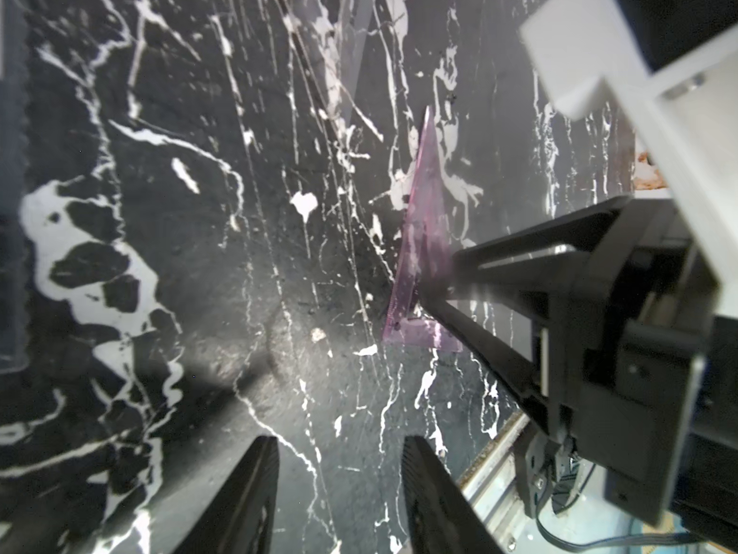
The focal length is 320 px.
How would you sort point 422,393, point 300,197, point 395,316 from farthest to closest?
point 422,393 → point 395,316 → point 300,197

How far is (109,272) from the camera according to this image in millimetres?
84

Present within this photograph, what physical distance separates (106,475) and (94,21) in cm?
11.8

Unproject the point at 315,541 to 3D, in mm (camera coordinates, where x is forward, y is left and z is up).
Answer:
(141, 24, -109)

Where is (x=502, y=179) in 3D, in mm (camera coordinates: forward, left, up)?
(224, -89, 62)

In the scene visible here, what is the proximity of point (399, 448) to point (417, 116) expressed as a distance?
0.162 meters

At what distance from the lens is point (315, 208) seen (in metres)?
0.128

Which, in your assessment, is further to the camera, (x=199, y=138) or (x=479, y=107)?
(x=479, y=107)

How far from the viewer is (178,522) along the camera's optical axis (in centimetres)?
10.2

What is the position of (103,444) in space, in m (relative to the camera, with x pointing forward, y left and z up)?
(0.087, 0.077, -0.045)

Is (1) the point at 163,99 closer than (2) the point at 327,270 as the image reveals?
Yes

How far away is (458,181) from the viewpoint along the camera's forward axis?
0.627ft

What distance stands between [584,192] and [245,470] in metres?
0.370

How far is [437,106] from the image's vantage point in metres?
0.173

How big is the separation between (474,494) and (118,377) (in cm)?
23.5

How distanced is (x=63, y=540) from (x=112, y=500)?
0.013 meters

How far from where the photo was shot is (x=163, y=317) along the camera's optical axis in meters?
0.094

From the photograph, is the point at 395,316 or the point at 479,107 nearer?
the point at 395,316

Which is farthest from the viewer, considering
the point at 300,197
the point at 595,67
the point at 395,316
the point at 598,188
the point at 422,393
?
the point at 598,188

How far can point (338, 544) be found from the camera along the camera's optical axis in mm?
150

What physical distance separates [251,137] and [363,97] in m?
0.057

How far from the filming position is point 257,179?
111 millimetres

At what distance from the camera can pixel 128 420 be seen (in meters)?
0.090
